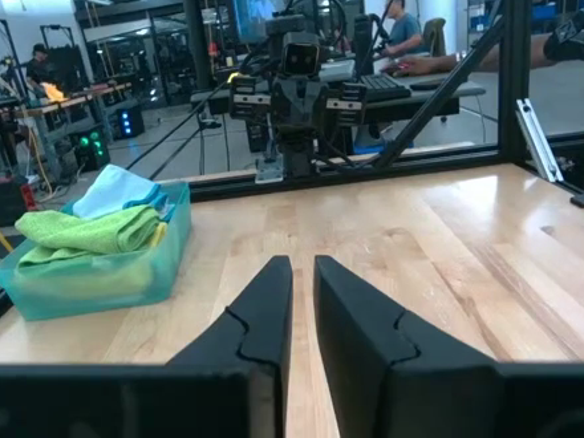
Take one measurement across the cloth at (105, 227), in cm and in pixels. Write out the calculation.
Real size ≈ 14.0 cm
Endpoints: (30, 238), (158, 221)
Size in pixels = sqrt((158 - 30)^2 + (238 - 221)^2) = 129 px
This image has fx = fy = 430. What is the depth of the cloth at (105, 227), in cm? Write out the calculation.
Depth = focal length * real size / size in pixels = 430 * 14.0 / 129 = 46.7 cm
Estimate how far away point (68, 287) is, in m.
0.46
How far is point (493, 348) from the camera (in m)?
0.33
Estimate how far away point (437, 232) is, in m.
0.53
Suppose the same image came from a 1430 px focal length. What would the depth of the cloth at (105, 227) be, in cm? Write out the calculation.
Depth = focal length * real size / size in pixels = 1430 * 14.0 / 129 = 155.2 cm
